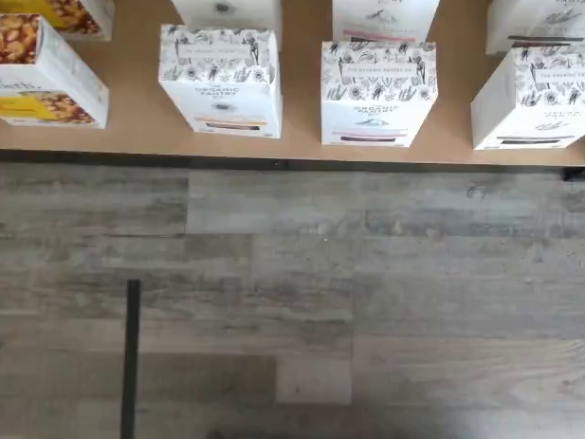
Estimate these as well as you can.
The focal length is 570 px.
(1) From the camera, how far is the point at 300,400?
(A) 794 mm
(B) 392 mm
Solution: A
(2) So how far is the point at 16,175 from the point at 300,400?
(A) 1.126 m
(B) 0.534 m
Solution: B
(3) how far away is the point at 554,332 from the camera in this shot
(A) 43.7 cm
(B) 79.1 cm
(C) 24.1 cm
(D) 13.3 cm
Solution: B
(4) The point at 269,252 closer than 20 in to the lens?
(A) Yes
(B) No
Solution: B
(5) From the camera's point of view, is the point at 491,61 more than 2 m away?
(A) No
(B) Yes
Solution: A
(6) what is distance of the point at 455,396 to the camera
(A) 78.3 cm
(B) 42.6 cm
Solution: A
